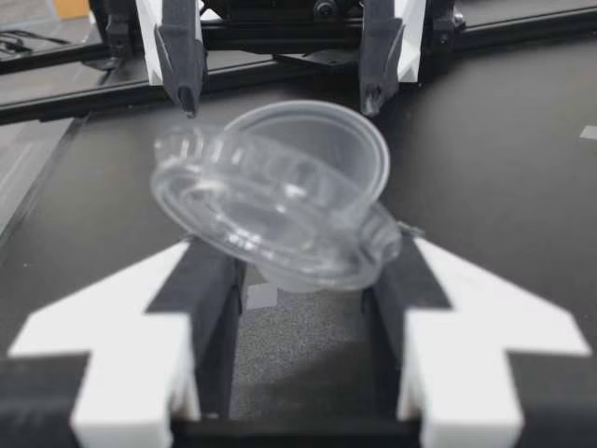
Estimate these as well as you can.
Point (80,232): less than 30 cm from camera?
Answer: no
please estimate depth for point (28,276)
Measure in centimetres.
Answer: 42.7 cm
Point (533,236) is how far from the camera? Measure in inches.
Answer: 14.5 in
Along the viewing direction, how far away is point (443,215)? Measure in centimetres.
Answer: 40.2 cm
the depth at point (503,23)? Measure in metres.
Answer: 0.615 m
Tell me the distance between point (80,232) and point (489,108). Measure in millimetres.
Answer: 357 mm
